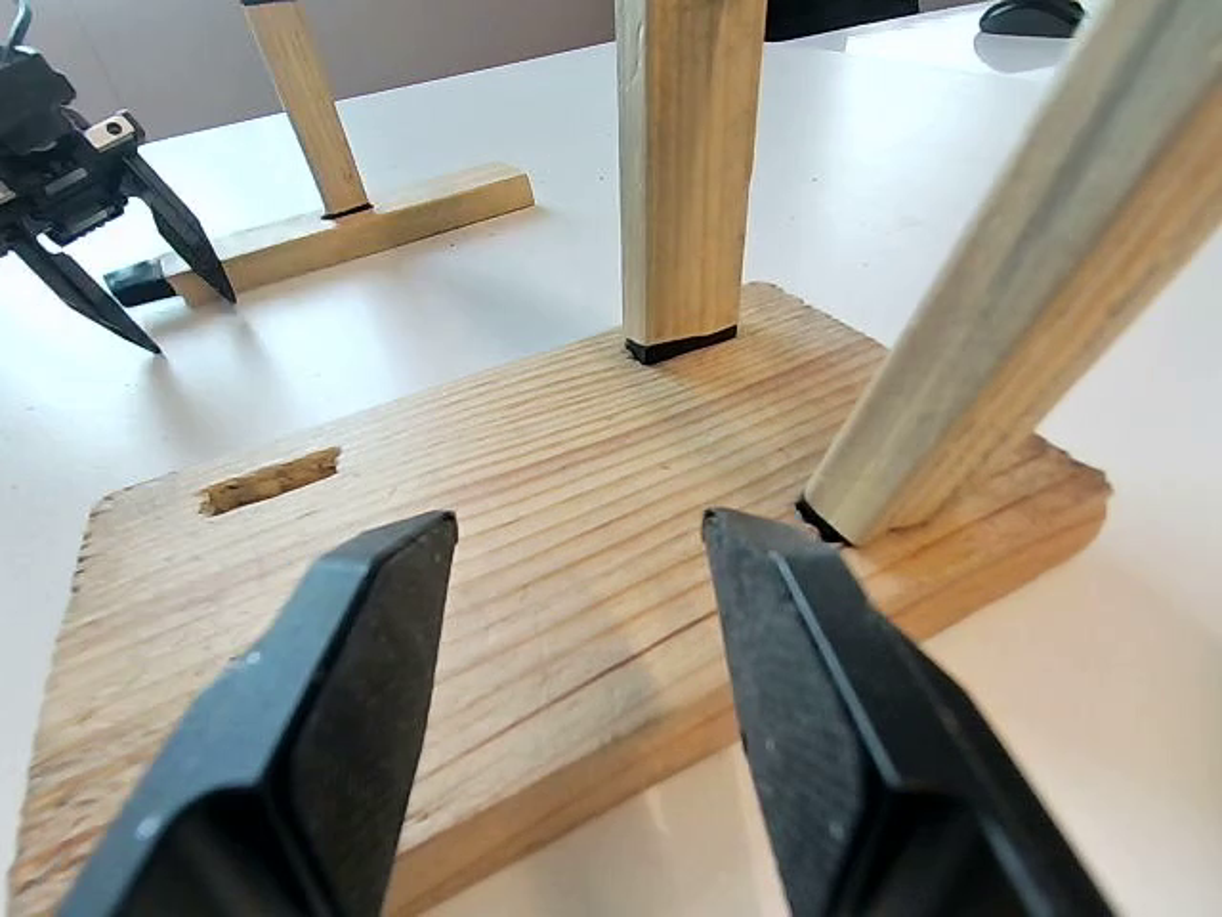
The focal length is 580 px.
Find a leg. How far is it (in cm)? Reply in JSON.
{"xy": [1110, 195], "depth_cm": 6.9}
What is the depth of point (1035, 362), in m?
0.09
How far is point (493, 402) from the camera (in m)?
0.18
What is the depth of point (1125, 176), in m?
0.07
